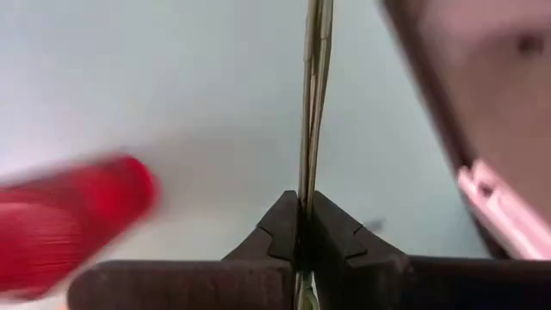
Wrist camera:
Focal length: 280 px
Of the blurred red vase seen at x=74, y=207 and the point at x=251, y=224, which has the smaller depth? The blurred red vase seen at x=74, y=207
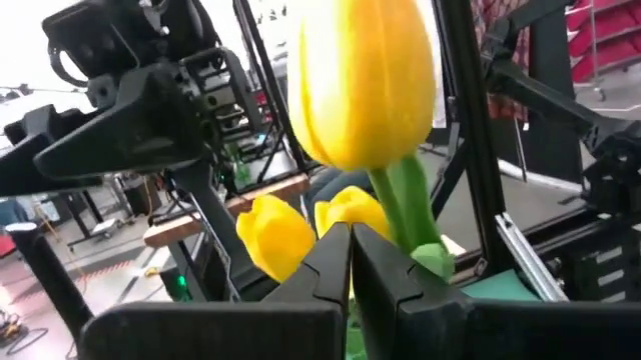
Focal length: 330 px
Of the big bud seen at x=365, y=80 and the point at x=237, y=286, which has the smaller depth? The big bud seen at x=365, y=80
